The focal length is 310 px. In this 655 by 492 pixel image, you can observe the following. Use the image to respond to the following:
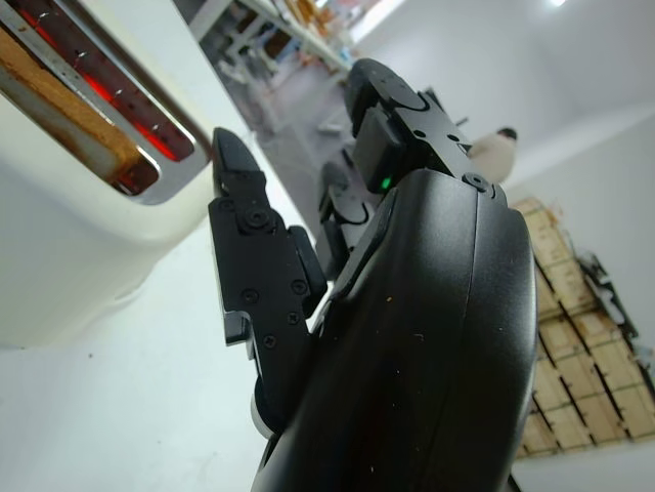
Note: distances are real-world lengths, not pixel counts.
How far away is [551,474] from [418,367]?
374.6 cm

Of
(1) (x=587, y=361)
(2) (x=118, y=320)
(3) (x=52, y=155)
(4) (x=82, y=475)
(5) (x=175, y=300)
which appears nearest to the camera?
(3) (x=52, y=155)

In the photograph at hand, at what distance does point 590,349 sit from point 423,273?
3197 mm

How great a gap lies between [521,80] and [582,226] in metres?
1.49

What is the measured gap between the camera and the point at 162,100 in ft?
0.56

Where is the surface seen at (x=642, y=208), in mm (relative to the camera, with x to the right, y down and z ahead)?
(2573, -253, 2355)

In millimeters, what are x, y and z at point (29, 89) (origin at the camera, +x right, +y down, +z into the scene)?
(-112, -59, 116)

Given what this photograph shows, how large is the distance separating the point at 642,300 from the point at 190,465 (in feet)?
11.27

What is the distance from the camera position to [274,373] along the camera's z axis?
6.7 centimetres

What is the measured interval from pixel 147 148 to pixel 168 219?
0.04m

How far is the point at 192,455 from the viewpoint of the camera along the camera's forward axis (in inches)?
9.25

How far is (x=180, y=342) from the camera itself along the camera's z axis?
0.27 metres

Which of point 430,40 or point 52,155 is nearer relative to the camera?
point 52,155

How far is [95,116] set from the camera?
130 millimetres

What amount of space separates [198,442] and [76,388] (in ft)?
0.33

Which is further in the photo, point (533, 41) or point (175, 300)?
point (533, 41)

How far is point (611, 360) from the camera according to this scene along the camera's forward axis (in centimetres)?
226.6

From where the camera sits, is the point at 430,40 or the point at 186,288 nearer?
the point at 186,288

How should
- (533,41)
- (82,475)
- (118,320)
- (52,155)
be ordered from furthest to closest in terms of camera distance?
(533,41) > (118,320) > (82,475) > (52,155)

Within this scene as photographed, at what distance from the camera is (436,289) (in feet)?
0.20

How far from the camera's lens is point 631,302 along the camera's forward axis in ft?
7.86

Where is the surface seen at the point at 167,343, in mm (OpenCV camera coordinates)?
(-126, 87, 259)

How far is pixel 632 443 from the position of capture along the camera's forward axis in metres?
2.26
